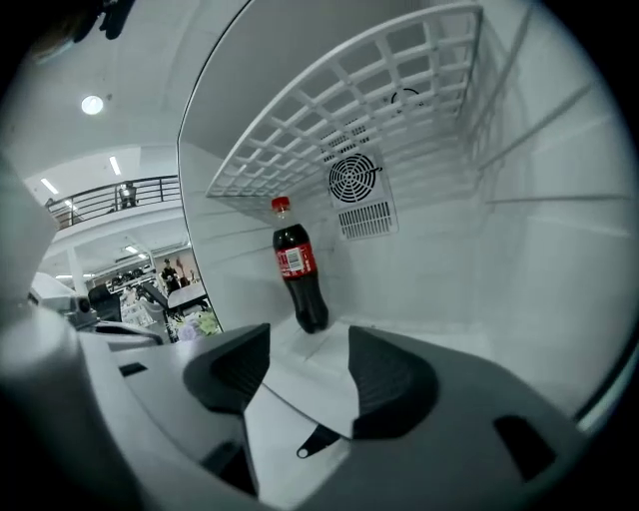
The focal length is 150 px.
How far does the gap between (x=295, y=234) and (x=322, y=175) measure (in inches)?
4.91

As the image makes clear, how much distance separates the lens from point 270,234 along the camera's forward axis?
309 mm

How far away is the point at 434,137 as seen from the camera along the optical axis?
140 millimetres

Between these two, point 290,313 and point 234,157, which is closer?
point 234,157

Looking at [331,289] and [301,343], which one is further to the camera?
[331,289]

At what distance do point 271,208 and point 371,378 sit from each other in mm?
325

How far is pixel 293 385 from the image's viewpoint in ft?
0.54

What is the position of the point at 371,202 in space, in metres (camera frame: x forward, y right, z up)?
(0.226, 0.094, 0.086)

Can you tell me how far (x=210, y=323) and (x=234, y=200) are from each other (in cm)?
38.7

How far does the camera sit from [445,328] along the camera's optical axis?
17.5 centimetres

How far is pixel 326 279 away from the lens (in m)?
0.33

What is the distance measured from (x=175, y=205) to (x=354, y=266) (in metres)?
4.66

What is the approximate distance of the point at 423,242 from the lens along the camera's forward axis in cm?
19.3

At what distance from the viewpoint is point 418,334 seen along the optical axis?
0.19 m

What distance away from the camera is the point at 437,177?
0.519ft

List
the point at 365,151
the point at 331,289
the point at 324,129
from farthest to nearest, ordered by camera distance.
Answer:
1. the point at 331,289
2. the point at 365,151
3. the point at 324,129

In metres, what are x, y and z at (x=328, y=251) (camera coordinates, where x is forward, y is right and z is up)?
(0.304, 0.032, 0.009)
